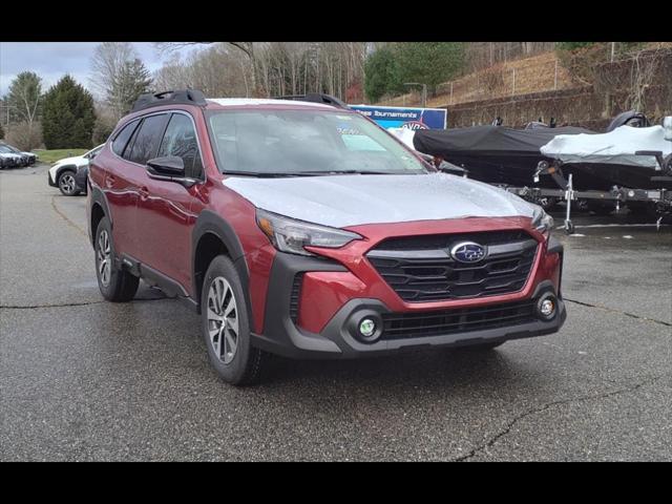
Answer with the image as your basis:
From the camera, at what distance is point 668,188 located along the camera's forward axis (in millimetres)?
11219

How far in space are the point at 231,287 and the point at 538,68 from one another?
3458 centimetres

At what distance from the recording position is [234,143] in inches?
194

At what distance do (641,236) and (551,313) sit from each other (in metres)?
8.50

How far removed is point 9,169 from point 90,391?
4250 cm

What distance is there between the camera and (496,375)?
4.65 metres

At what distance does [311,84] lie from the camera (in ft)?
244

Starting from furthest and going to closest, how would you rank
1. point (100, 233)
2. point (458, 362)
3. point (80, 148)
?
point (80, 148)
point (100, 233)
point (458, 362)

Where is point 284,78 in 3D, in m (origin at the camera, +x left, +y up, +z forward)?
(5.05, 16.89, 70.38)

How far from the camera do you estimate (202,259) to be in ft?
15.5

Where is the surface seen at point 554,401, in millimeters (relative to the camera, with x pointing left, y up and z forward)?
(-1273, -870, 4211)

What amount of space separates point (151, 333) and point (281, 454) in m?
2.56

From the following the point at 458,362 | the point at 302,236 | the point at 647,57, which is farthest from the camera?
the point at 647,57

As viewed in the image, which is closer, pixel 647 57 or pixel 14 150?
pixel 647 57

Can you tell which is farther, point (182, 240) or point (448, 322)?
point (182, 240)

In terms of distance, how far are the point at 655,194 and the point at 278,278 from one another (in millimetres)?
9208

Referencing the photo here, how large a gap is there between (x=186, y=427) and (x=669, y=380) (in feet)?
9.85

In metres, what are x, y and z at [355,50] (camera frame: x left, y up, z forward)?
(-1.94, 20.08, 72.31)

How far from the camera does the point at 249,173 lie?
4637mm

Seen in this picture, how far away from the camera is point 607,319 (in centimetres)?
620

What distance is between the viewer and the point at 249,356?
417cm

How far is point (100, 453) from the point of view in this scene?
3.51 meters

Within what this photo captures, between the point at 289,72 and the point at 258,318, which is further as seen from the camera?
the point at 289,72
